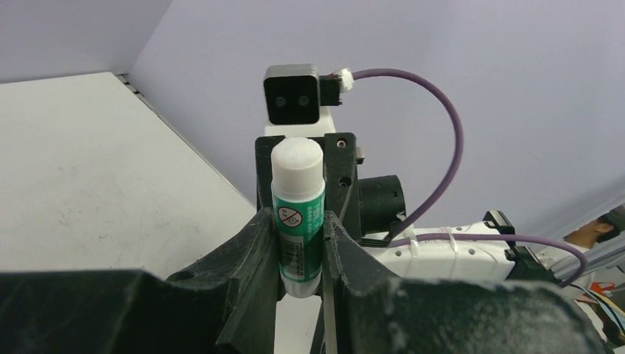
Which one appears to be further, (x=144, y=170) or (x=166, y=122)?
(x=166, y=122)

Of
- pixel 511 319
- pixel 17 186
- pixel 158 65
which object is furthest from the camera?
pixel 158 65

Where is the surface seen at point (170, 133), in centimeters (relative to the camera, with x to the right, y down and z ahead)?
(-31.9, -10.7, 72.2)

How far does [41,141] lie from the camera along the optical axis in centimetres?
49.0

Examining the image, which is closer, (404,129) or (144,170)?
(144,170)

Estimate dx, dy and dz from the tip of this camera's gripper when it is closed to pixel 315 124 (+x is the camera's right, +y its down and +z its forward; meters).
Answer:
(0.009, -0.063, 0.108)

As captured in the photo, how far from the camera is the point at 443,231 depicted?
1.257 ft

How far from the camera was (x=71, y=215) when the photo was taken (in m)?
0.45

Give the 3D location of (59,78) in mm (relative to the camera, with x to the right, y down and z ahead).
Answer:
(-472, -192, 591)

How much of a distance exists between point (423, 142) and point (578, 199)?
15.92 inches

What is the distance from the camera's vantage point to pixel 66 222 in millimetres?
444

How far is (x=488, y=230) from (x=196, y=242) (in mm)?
473

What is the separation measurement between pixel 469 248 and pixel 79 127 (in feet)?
2.11

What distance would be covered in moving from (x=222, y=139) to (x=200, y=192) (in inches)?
6.99

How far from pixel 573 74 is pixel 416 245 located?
1.900ft

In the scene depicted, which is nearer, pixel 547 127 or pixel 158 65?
pixel 547 127

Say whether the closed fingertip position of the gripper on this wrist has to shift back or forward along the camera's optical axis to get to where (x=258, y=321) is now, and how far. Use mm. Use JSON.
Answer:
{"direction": "back", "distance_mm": 54}

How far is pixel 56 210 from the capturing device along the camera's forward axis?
1.451 feet

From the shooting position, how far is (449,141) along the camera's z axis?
702 millimetres

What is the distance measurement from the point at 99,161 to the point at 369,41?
0.56m

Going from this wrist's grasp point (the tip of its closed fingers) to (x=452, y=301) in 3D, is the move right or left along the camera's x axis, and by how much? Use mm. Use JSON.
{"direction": "right", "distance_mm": 19}

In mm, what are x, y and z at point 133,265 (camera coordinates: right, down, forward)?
(-265, 127, 473)

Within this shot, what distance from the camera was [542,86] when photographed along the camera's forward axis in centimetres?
65.8

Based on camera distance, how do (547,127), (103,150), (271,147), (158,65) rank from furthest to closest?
(158,65)
(547,127)
(103,150)
(271,147)

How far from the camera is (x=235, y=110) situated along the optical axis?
760mm

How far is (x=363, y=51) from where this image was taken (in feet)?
2.20

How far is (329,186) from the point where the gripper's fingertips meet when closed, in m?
0.06
